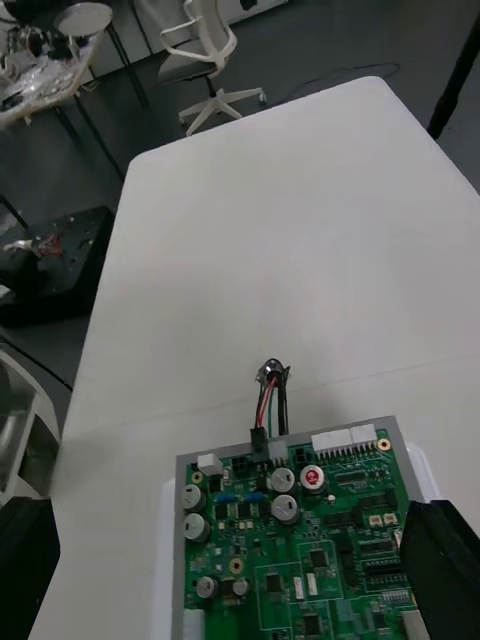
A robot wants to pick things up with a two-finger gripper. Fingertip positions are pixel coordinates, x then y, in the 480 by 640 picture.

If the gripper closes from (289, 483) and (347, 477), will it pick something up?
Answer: No

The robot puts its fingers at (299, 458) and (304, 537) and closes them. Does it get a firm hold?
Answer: Yes

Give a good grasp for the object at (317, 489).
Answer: [[266, 526], [335, 467]]

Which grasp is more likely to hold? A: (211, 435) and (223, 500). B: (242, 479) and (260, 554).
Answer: A

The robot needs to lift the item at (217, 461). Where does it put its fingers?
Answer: [[192, 489], [232, 445]]

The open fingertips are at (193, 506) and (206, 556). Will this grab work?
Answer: No

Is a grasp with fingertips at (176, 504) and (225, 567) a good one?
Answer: No

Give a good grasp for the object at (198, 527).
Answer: [[177, 532], [222, 527]]

